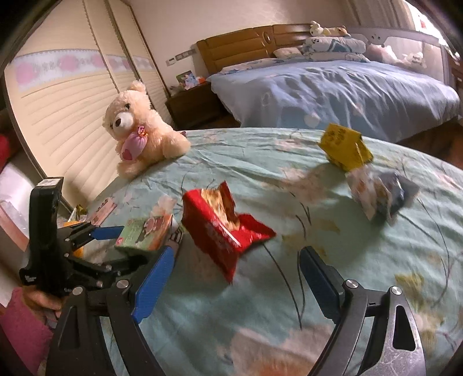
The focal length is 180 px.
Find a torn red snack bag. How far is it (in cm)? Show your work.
Position in the image: (220, 232)
Opposite edges: (187, 191), (245, 250)
Span in pixels = √((245 - 187)² + (250 - 191)²) = 83 px
Physical span ≈ 6.0 cm
Distance from the camera = focal length × physical span / span in pixels = 180 × 6.0 / 83 = 13.0 cm
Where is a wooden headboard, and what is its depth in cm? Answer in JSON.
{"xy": [238, 49], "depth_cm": 164.2}
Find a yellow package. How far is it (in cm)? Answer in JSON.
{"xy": [343, 144], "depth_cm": 16.5}
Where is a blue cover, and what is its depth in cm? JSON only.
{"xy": [376, 112], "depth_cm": 33.2}
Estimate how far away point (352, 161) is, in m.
0.16
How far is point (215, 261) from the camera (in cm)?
14.1
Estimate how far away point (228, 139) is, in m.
0.34
